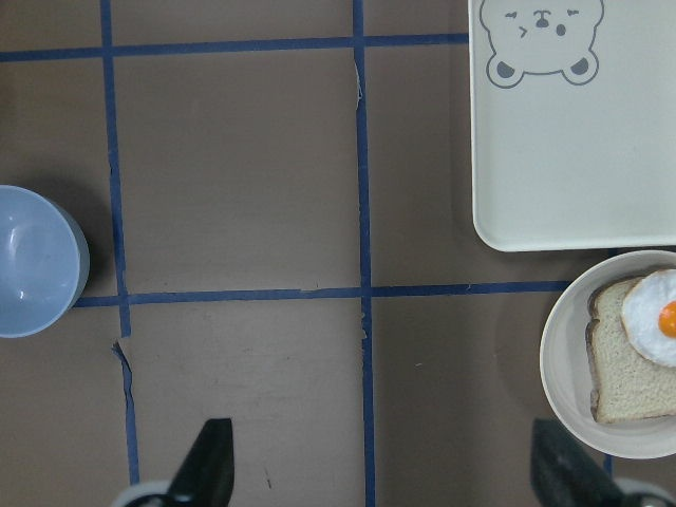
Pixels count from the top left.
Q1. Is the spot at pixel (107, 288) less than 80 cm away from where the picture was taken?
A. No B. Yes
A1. B

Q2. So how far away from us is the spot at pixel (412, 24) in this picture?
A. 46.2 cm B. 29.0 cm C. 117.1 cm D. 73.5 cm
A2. A

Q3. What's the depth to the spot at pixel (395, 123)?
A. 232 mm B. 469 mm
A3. B

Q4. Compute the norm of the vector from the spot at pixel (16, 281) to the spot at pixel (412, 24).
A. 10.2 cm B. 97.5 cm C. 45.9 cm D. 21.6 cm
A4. C

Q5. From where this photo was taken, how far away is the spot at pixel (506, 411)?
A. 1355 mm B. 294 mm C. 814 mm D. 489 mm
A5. D

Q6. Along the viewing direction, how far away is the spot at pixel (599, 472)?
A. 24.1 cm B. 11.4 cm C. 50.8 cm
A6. B

